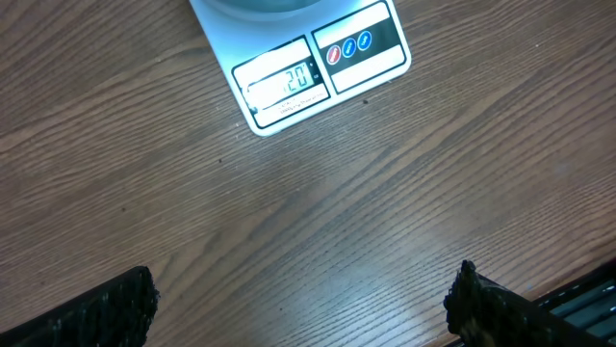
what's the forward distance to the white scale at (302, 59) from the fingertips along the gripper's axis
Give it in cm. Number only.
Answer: 20.7
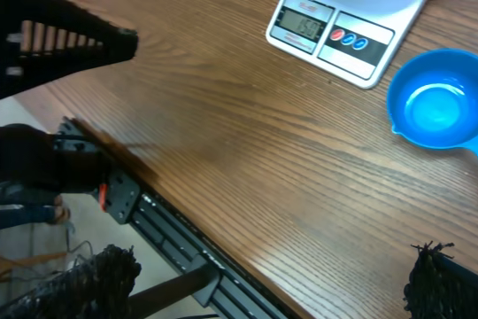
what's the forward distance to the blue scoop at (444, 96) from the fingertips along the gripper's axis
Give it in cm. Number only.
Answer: 20.6
